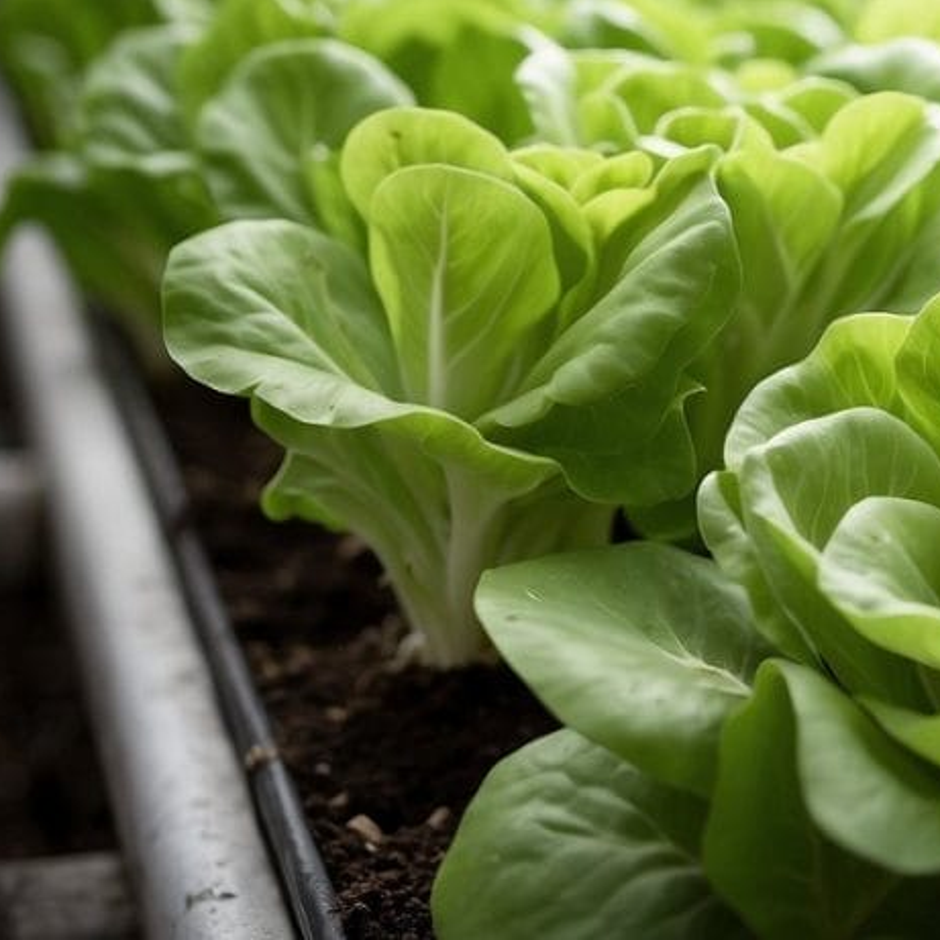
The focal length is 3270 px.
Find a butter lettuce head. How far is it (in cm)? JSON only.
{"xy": [463, 345], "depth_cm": 142.0}
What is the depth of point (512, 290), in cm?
140.8
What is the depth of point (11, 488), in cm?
202.8
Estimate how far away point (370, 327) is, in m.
1.45
